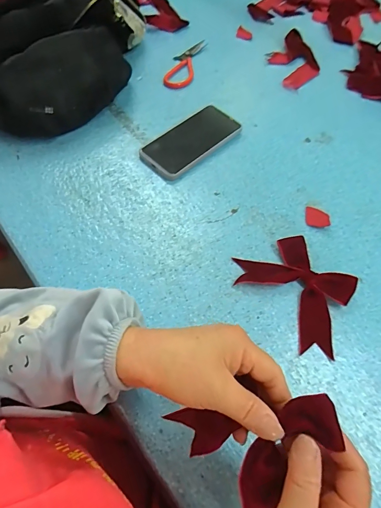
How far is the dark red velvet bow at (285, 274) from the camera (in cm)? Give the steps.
Opposite edges: (236, 258), (333, 360)
Real size across the line of sight ≈ 17.3 cm
Size in pixels = sqrt((333 - 236)^2 + (360 - 258)^2) = 141 px
Focal length ≈ 340 px
Distance from the camera = focal length * real size / size in pixels = 340 * 17.3 / 141 = 41.7 cm
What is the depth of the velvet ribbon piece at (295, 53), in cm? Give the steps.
Opposite edges: (287, 34), (315, 77)
Real size across the line of sight ≈ 10.1 cm
Size in pixels = sqrt((315 - 287)^2 + (77 - 34)^2) = 51 px
Distance from the camera = focal length * real size / size in pixels = 340 * 10.1 / 51 = 67.3 cm
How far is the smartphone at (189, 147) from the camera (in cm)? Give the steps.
Opposite edges: (153, 169), (231, 117)
Real size across the line of sight ≈ 14.9 cm
Size in pixels = sqrt((231 - 153)^2 + (169 - 117)^2) = 94 px
Distance from the camera = focal length * real size / size in pixels = 340 * 14.9 / 94 = 53.9 cm
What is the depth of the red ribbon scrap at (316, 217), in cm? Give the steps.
Opposite edges: (304, 217), (329, 217)
Real size across the line of sight ≈ 3.5 cm
Size in pixels = 329 - 304 = 25 px
Distance from the camera = focal length * real size / size in pixels = 340 * 3.5 / 25 = 47.6 cm
